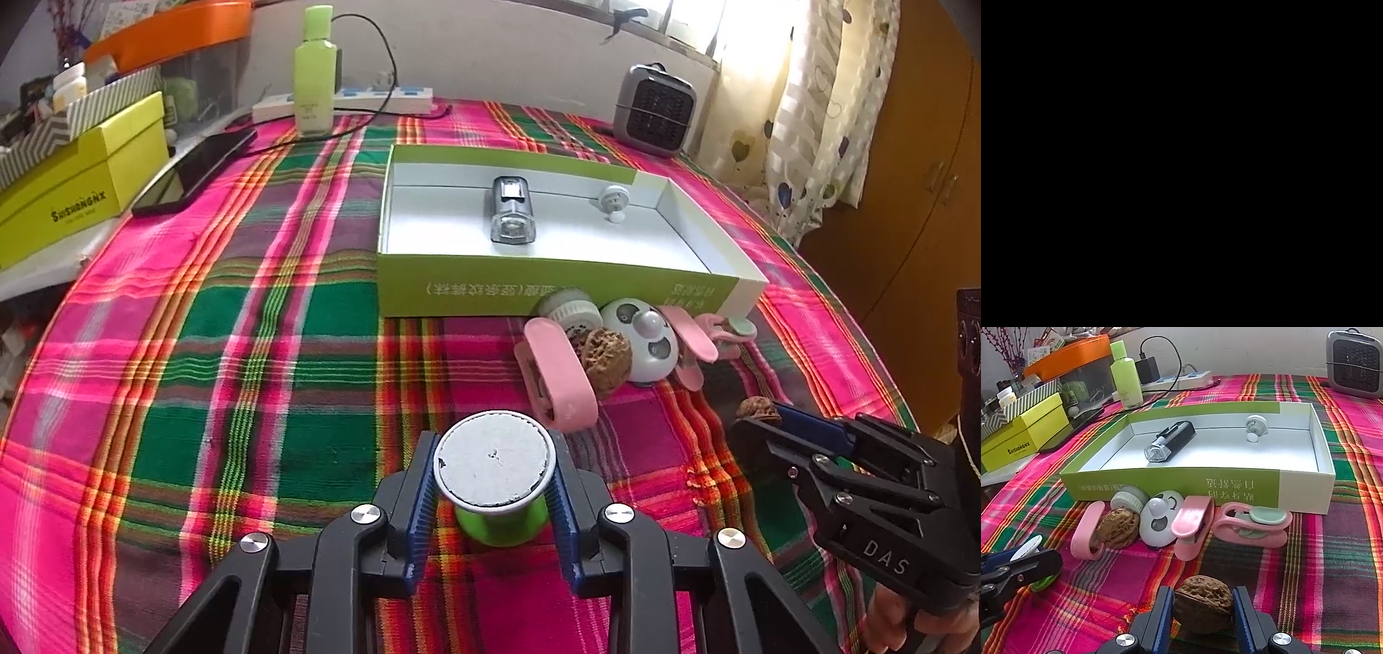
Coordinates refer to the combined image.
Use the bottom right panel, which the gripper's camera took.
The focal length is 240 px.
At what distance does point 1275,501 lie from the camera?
160 millimetres

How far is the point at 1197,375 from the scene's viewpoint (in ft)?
1.73

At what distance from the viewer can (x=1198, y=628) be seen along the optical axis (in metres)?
0.10

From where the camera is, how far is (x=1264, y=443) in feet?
0.81

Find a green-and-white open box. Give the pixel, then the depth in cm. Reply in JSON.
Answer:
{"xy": [1202, 489], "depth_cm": 17.7}

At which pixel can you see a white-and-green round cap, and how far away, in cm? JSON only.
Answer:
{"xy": [1128, 497], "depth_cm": 18.2}

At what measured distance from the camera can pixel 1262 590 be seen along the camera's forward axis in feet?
0.40

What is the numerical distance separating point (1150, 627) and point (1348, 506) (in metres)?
0.16

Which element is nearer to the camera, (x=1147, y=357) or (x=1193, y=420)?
(x=1193, y=420)

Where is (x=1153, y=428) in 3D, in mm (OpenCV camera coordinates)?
(-39, -87, 328)

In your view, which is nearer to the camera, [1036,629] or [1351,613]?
[1351,613]

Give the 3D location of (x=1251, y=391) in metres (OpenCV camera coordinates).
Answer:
(0.127, -0.193, 0.422)

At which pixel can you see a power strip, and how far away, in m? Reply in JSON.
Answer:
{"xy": [1182, 382], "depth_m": 0.518}

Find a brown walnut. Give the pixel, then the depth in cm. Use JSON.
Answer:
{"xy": [1202, 603], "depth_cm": 10.1}

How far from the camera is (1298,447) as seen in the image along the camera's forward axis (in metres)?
0.23

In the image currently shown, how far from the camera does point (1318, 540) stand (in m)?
0.14

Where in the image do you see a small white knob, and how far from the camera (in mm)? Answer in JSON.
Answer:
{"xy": [1255, 426], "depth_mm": 248}

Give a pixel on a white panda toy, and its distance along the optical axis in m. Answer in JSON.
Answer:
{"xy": [1159, 518], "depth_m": 0.162}

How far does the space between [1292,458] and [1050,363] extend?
0.71 meters

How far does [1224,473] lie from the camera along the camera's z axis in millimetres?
160

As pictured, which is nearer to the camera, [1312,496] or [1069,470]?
[1312,496]

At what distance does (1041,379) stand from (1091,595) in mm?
736

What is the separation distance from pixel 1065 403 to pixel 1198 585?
749mm
